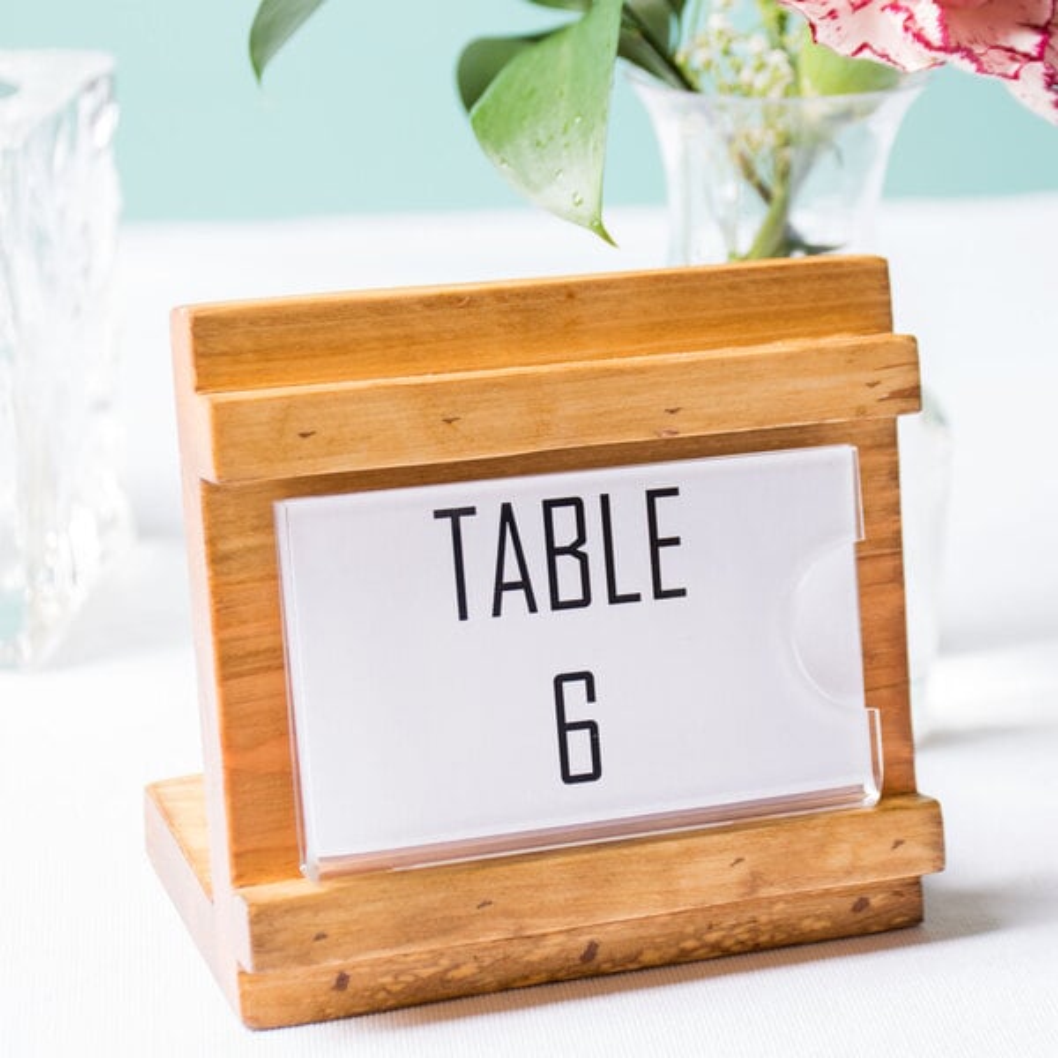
Going by longest dimension, the larger of the wooden base and the white card at (573, 658) is the wooden base.
Side to side, the width of the wooden table number holder at (499, 427) is about 13.1 cm.
The wooden table number holder at (499, 427) is at a depth of 47.5 cm.
In camera coordinates, the white card at (573, 658) has a depth of 48.6 cm.
The 3D distance between the clear glass vase at (771, 170) and the wooden base at (535, 917) comes to 16.2 cm.
